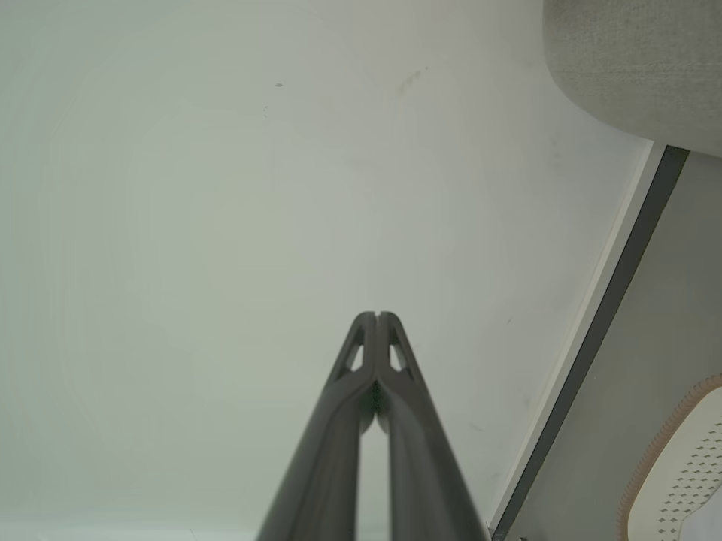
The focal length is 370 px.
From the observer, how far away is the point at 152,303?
2.013 feet

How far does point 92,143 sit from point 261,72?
0.249 meters

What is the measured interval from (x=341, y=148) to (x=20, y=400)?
76.6cm

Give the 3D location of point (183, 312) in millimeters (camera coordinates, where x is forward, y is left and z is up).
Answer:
(623, 300, -72)

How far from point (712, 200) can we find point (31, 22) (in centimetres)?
91.5

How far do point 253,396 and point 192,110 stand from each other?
0.500 meters

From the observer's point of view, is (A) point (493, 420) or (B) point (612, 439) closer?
(B) point (612, 439)

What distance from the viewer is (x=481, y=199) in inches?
21.92

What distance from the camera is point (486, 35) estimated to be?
0.469 meters

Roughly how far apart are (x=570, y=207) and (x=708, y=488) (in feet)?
1.369

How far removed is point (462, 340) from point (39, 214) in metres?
0.701

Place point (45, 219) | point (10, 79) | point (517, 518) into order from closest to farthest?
point (10, 79) < point (45, 219) < point (517, 518)

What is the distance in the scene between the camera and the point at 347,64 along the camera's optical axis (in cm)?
48.0

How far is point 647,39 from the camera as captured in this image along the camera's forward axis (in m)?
0.212

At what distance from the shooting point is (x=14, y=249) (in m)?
0.561

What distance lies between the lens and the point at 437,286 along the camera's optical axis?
61.6cm

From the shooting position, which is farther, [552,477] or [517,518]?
[517,518]

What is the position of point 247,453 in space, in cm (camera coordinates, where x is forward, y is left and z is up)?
(77.1, 24.8, -39.7)

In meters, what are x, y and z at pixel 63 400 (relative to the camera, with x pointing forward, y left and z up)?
(0.688, 0.572, -0.249)

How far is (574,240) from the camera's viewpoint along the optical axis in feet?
1.934

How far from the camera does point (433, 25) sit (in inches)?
18.27

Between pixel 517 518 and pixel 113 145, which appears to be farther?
pixel 517 518

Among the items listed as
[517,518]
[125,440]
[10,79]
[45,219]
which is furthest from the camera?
[517,518]
